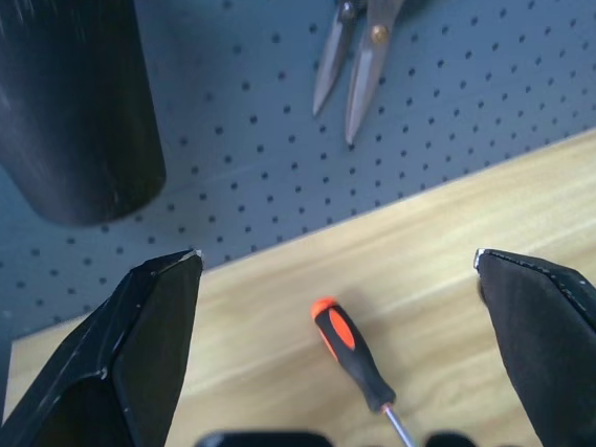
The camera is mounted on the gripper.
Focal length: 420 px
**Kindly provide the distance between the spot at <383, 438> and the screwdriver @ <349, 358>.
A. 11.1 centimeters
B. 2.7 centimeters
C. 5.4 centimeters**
C. 5.4 centimeters

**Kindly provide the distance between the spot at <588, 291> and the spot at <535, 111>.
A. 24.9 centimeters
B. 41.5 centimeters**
B. 41.5 centimeters

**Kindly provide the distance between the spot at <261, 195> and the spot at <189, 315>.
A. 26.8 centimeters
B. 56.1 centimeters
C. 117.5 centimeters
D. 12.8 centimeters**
A. 26.8 centimeters

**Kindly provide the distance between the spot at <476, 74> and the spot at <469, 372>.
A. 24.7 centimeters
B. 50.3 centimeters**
A. 24.7 centimeters

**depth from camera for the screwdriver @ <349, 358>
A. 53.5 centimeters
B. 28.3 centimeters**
B. 28.3 centimeters

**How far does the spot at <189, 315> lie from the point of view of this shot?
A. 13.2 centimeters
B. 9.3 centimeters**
B. 9.3 centimeters

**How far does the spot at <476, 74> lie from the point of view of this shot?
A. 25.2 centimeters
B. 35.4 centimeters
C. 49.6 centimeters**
B. 35.4 centimeters

